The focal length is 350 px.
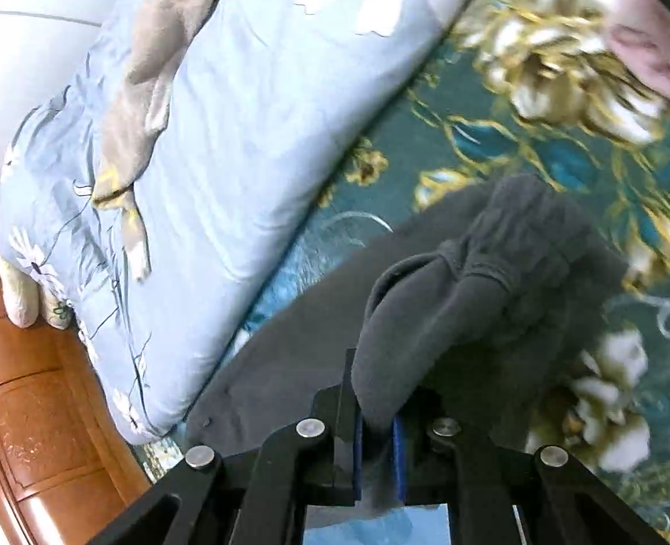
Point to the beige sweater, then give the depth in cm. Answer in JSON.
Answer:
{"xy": [154, 63], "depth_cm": 39.7}

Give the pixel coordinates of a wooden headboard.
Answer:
(27, 391)

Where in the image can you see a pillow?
[25, 299]

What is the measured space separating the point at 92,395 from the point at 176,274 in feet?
2.650

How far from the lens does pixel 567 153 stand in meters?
0.207

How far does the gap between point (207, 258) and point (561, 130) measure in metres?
0.387

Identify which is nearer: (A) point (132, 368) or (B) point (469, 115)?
(B) point (469, 115)

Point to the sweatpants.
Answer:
[303,334]

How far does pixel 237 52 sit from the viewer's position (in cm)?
34.2

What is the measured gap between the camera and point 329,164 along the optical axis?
31.2 cm

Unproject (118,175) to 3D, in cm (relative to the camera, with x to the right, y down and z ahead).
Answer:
(-36.5, -15.8, 50.0)

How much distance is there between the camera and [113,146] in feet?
1.568

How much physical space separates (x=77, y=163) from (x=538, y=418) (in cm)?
104.7

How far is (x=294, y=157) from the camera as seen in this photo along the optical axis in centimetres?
30.5

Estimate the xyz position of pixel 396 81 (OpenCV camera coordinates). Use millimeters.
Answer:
(48, -160, 263)

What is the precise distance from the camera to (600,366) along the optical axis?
20.8 centimetres

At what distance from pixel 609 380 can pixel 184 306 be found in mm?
490

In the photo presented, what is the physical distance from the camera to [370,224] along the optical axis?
31.6 cm

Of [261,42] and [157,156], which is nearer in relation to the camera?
[261,42]

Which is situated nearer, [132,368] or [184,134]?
[184,134]

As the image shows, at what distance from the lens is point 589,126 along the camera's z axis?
0.634ft
